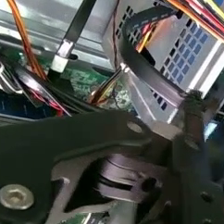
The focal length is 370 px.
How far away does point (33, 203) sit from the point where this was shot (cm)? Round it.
~7 cm
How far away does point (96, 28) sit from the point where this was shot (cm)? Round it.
~31 cm
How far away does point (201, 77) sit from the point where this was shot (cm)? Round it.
~19 cm
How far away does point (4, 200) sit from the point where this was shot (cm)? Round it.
~7 cm
